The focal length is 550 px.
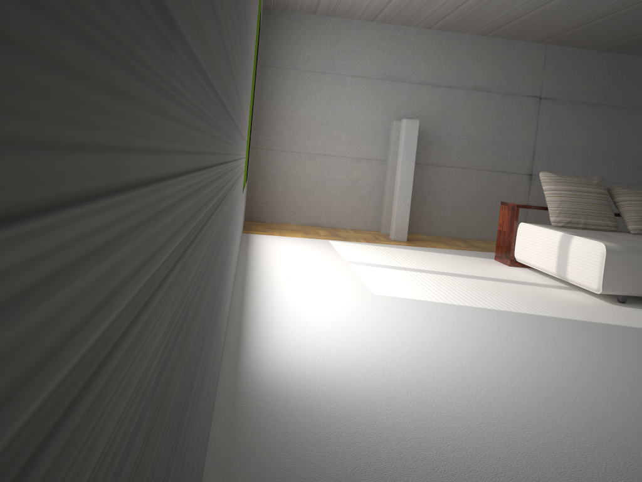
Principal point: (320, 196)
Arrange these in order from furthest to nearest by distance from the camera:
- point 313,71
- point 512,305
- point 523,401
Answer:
point 313,71 > point 512,305 > point 523,401

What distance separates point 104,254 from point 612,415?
8.94ft

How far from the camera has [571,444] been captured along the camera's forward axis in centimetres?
214

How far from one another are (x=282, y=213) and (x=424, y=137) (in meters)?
2.48

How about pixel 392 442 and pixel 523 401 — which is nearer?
pixel 392 442

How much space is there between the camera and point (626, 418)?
7.94 feet

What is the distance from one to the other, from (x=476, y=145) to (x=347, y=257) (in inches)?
148

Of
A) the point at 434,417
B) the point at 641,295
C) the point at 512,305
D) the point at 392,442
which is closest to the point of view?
the point at 392,442

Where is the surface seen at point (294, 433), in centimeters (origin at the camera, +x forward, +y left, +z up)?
(201, 9, -86)

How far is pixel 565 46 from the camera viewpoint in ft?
28.6

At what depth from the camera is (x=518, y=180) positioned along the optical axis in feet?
28.8

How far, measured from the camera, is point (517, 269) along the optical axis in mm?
6171

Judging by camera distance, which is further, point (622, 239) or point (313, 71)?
point (313, 71)

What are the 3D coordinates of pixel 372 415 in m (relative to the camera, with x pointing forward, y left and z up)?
(2.22, -0.21, -0.87)

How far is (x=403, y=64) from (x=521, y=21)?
1.75 meters

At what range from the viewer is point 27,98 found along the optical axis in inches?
7.0

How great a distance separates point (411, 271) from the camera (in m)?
5.45

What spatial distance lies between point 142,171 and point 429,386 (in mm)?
2450

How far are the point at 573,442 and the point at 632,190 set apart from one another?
508cm

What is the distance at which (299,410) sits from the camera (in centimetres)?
220

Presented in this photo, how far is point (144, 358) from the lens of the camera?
45cm

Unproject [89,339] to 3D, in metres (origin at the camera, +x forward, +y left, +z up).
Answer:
(0.28, 0.12, -0.07)
